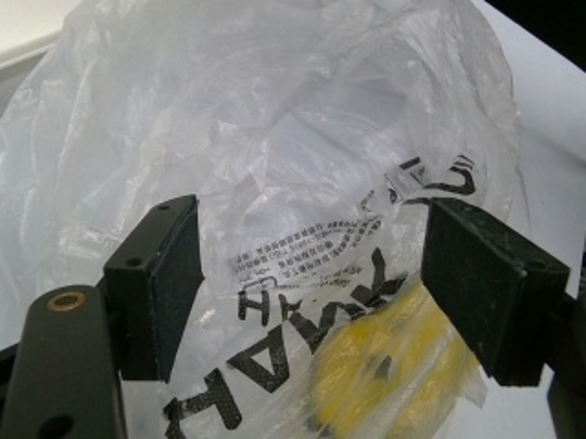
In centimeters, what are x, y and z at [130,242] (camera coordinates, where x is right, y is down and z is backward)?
(-3.4, 0.5, -8.1)

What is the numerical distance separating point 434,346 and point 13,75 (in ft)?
0.760

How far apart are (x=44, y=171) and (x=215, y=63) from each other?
12.2cm

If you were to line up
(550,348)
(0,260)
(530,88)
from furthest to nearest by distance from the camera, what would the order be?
(530,88) → (0,260) → (550,348)

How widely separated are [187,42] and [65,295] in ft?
0.700

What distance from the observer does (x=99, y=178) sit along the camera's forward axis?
0.182 metres

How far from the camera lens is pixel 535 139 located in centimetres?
35.8

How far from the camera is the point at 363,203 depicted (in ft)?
0.733

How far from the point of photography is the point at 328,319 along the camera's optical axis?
0.492 feet

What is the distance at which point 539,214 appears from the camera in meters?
0.303

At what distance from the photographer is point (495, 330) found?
0.074 metres

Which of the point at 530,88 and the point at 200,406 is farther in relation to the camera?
the point at 530,88

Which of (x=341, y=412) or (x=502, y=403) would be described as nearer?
(x=341, y=412)

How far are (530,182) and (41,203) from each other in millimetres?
335

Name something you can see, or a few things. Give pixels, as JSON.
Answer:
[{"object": "crumpled clear plastic bag", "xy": [270, 174]}]

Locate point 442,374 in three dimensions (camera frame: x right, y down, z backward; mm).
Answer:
(57, 60, -156)

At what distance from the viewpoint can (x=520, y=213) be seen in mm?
294

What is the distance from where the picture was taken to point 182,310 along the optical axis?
91 millimetres
